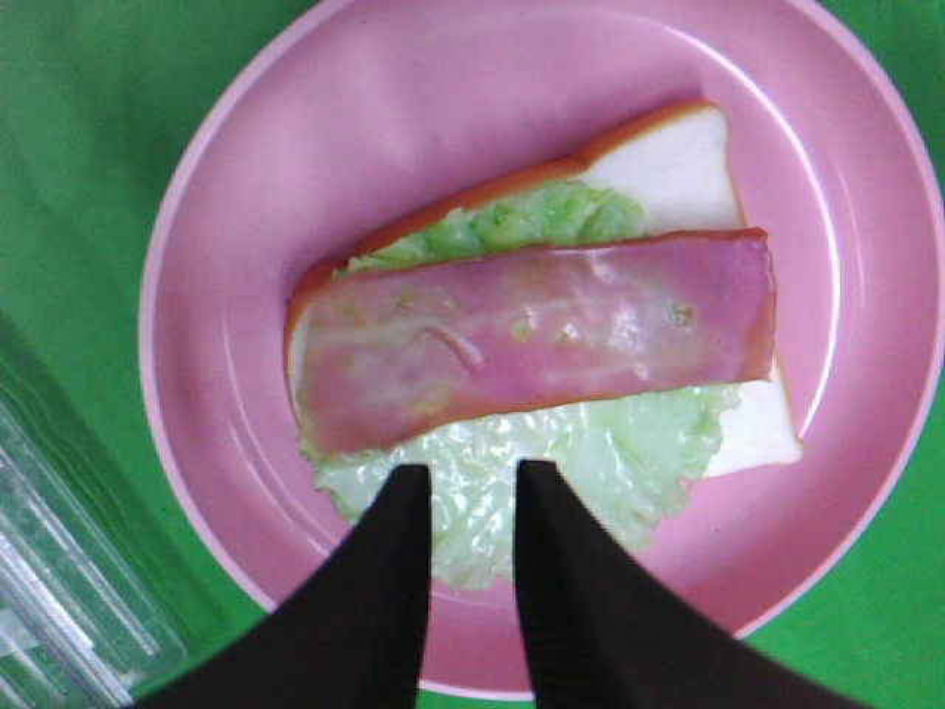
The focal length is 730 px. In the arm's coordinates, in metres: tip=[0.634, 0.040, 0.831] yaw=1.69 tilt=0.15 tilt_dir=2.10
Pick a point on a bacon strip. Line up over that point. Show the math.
Bacon strip: at (539, 340)
Going straight down, the gripper lands at: (429, 370)
Gap right in the image ~ 0.028 m
Gap up in the image ~ 0.008 m
Image right, in the arm's axes = (cos(yaw), sin(yaw)) = (cos(1.69), sin(1.69)) = (-0.119, 0.993)
Image up, in the arm's axes = (-sin(yaw), cos(yaw)) = (-0.993, -0.119)
Move = gap right * image right + gap up * image up = 0.028 * (-0.119, 0.993) + 0.008 * (-0.993, -0.119) = (-0.011, 0.027) m
New position = tip + move = (0.634, 0.040) + (-0.011, 0.027) = (0.623, 0.067) m
Distance to move = sqrt((-0.011)**2 + 0.027**2) = 0.029 m
Already lined up (within 0.02 m)? 0.029 >= 0.02, so no
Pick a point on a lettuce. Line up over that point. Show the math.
Lettuce: at (591, 451)
Going straight down, the gripper lands at: (429, 370)
Gap right in the image ~ 0.044 m
Gap up in the image ~ -0.025 m
Image right, in the arm's axes = (cos(yaw), sin(yaw)) = (cos(1.69), sin(1.69)) = (-0.119, 0.993)
Image up, in the arm's axes = (-sin(yaw), cos(yaw)) = (-0.993, -0.119)
Move = gap right * image right + gap up * image up = 0.044 * (-0.119, 0.993) + (-0.025) * (-0.993, -0.119) = (0.020, 0.047) m
New position = tip + move = (0.634, 0.040) + (0.020, 0.047) = (0.654, 0.087) m
Distance to move = sqrt(0.020**2 + 0.047**2) = 0.051 m
Already lined up (within 0.02 m)? 0.051 >= 0.02, so no
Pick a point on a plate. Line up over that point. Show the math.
Plate: at (445, 104)
Going straight down, the gripper lands at: (429, 370)
Gap right in the image ~ 0.006 m
Gap up in the image ~ 0.064 m
Image right, in the arm's axes = (cos(yaw), sin(yaw)) = (cos(1.69), sin(1.69)) = (-0.119, 0.993)
Image up, in the arm's axes = (-sin(yaw), cos(yaw)) = (-0.993, -0.119)
Move = gap right * image right + gap up * image up = 0.006 * (-0.119, 0.993) + 0.064 * (-0.993, -0.119) = (-0.064, -0.002) m
New position = tip + move = (0.634, 0.040) + (-0.064, -0.002) = (0.570, 0.038) m
Distance to move = sqrt((-0.064)**2 + (-0.002)**2) = 0.064 m
Already lined up (within 0.02 m)? 0.064 >= 0.02, so no
